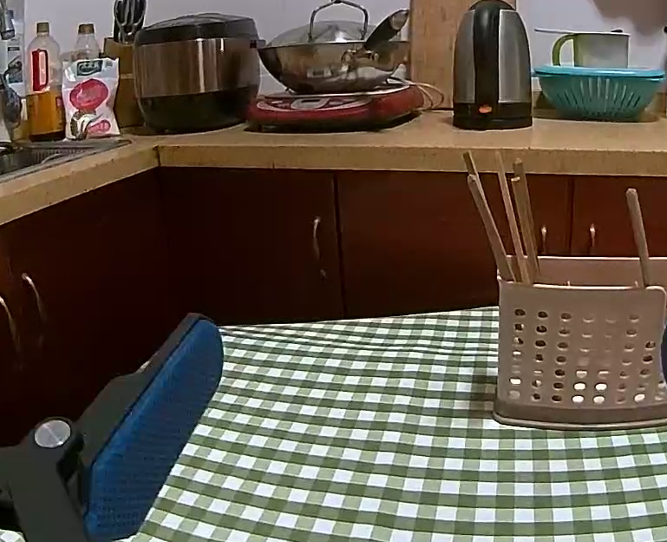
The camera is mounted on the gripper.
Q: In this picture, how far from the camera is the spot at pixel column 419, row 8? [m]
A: 1.171 metres.
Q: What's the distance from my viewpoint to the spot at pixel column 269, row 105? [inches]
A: 38.3 inches.
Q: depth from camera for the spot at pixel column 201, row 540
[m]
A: 0.362 metres.
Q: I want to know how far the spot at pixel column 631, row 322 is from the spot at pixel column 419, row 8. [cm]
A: 104.5 centimetres.
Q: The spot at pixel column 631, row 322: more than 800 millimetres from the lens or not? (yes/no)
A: No.
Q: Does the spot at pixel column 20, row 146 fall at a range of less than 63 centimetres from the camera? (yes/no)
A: No.
